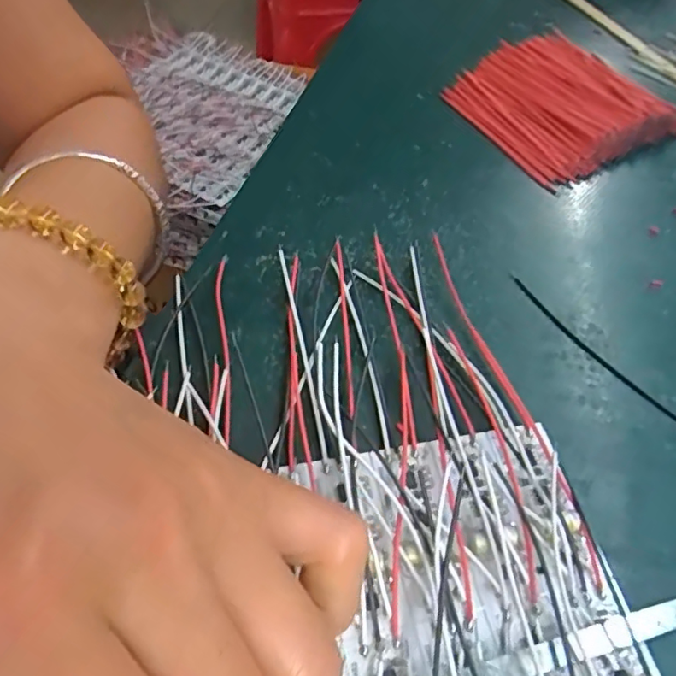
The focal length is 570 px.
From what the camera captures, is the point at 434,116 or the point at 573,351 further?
the point at 434,116

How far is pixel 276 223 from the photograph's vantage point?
0.23m

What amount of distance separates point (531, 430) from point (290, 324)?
0.273 feet

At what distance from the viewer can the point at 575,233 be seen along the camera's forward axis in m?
0.23

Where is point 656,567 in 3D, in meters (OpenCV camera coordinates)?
(0.083, 0.060, 0.146)

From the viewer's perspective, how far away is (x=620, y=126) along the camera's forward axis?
25.5 cm

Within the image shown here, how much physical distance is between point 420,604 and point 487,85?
0.25 metres

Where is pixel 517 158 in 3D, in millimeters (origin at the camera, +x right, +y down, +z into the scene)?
(83, -82, 263)

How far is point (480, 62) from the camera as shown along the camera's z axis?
30.1cm

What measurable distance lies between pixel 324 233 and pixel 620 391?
119 mm

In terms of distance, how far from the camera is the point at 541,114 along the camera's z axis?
0.889 feet

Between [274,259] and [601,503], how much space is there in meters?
0.13

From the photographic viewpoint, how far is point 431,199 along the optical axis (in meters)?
0.24

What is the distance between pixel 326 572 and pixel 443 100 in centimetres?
24.9

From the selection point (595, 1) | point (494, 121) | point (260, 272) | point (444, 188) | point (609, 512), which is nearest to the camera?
point (609, 512)

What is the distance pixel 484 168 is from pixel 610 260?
0.223 feet

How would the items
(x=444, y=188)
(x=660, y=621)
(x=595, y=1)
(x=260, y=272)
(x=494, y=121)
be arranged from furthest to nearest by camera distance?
(x=595, y=1) > (x=494, y=121) > (x=444, y=188) > (x=260, y=272) > (x=660, y=621)

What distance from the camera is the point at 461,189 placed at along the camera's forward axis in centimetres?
24.5

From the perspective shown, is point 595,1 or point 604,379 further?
point 595,1

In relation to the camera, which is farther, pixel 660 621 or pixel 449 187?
pixel 449 187

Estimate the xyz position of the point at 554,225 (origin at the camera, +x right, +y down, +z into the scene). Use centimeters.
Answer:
(8.7, -4.5, 22.9)

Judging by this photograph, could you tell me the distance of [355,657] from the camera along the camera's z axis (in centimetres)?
13.3

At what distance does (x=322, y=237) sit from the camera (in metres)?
0.22
